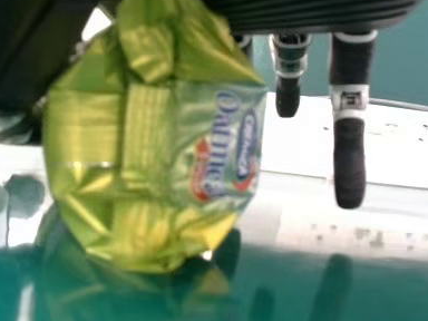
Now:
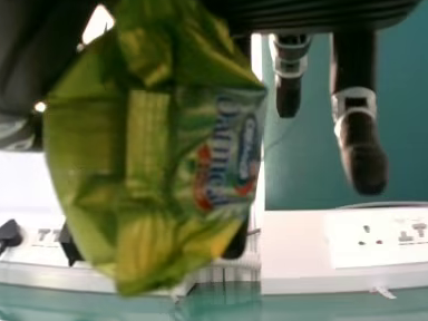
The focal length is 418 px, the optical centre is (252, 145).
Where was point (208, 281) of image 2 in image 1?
hidden
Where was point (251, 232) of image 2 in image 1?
hidden
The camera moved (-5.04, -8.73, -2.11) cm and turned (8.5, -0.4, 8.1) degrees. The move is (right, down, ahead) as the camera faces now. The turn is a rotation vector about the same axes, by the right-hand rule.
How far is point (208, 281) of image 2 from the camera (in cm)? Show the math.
Same point in image 1: hidden, so can't triangulate
Depth ≈ 52.8 cm
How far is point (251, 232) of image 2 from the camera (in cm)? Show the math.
Same point in image 1: hidden, so can't triangulate
Depth ≈ 58.0 cm
